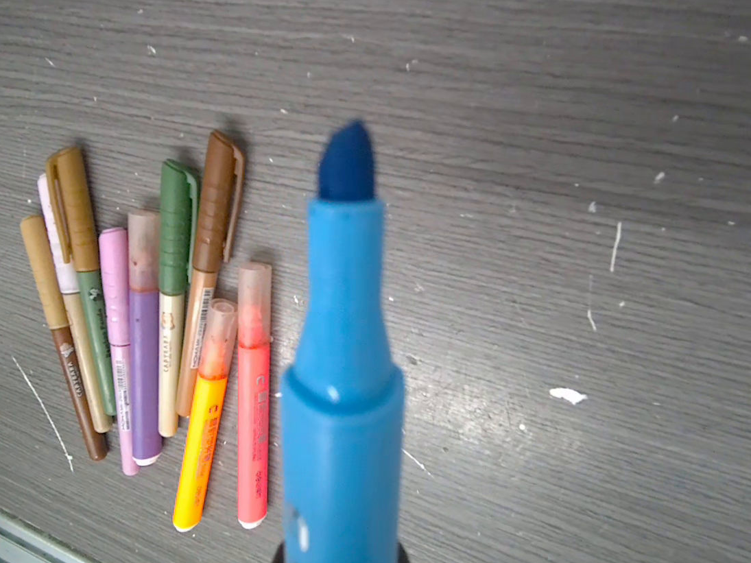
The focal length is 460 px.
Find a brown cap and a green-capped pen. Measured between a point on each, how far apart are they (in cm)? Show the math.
Brown cap: at (223, 171), depth ≈ 20.0 cm
Green-capped pen: at (177, 177), depth ≈ 20.8 cm
Difference across the image ≈ 2.3 cm
Depth difference = 20.8 - 20.0 = 0.8 cm
Total distance = √(difference across the image² + depth difference²) = √(2.3² + 0.8²) = 2.4 cm
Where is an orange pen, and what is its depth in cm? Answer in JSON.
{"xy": [223, 317], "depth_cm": 21.8}
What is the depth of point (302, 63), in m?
0.188
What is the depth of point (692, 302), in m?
0.161
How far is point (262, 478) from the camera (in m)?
0.239
